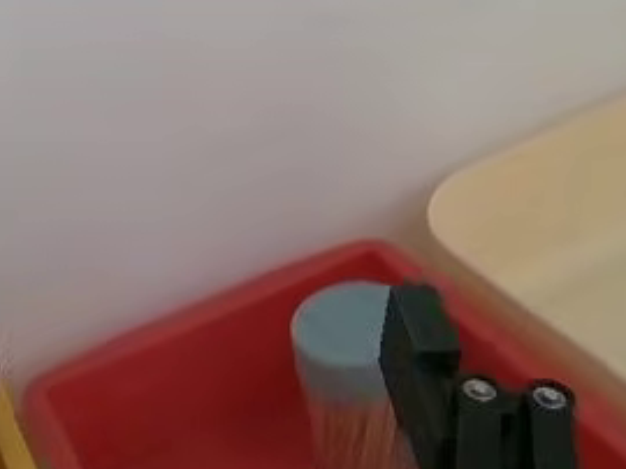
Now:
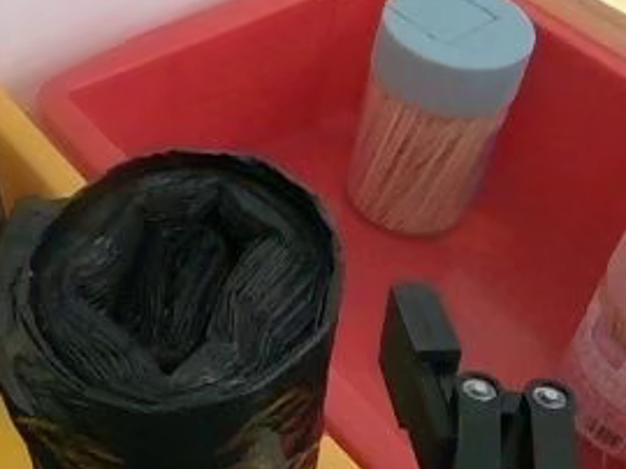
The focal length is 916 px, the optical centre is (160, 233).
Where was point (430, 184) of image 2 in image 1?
[358, 458]
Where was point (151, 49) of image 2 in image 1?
[122, 349]
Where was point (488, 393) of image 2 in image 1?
on the gripper
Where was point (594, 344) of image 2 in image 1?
out of view
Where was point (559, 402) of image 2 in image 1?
on the gripper
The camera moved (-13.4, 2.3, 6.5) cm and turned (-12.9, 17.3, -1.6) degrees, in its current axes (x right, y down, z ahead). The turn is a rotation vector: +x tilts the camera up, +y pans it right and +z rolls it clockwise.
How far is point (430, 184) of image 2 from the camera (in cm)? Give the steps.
In image 1: (358, 458)
Lens distortion: small
Corrected for the turn = (358, 458) rotated by (12.9, -17.3, 1.6) degrees = (72, 245)
Disparity in x = 72 - 430 = -358 px
Pixels from centre = 72 - 160 = -88 px
Depth = (focal length * move right - pixels from centre * move ahead) / disparity = (916 * (-13.4) - (-88) * 6.5) / (-358) = (-12274.4 - (-572)) / (-358) = -11702.4 / (-358) = 32.7 cm
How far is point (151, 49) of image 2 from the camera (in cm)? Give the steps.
In image 1: (122, 349)
Lens distortion: small
Corrected for the turn = (122, 349) rotated by (12.9, -17.3, 1.6) degrees = (-169, 136)
Disparity in x = -169 - 151 = -320 px
Pixels from centre = -169 - 160 = -329 px
Depth = (focal length * move right - pixels from centre * move ahead) / disparity = (916 * (-13.4) - (-329) * 6.5) / (-320) = (-12274.4 - (-2138.5)) / (-320) = -10135.9 / (-320) = 31.7 cm
